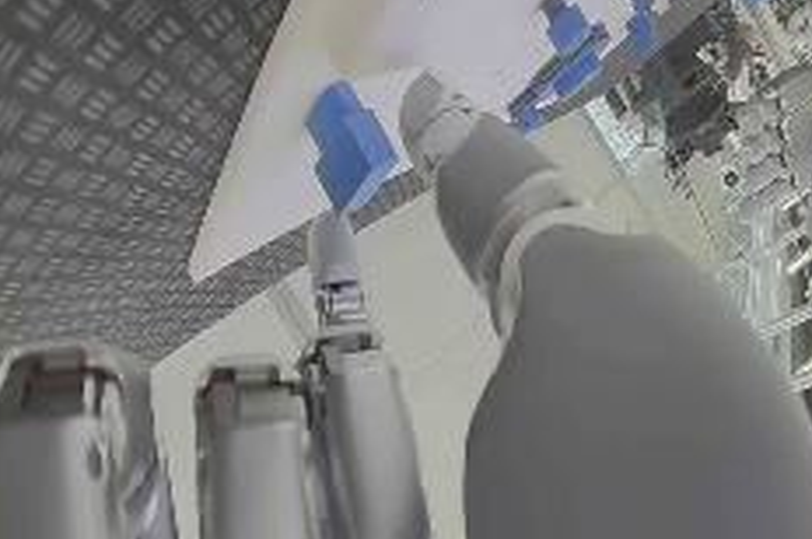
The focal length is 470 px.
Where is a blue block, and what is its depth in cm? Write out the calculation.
Pixel: (355, 159)
Edges: (316, 161), (379, 129)
Apparent size = sqrt((379 - 316)^2 + (161 - 129)^2) = 71 px
Physical size ≈ 1.9 cm
Distance = focal length * physical size / apparent size = 470 * 1.9 / 71 = 12.6 cm
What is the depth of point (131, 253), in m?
0.134
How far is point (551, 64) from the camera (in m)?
0.271
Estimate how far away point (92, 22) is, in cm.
6.0
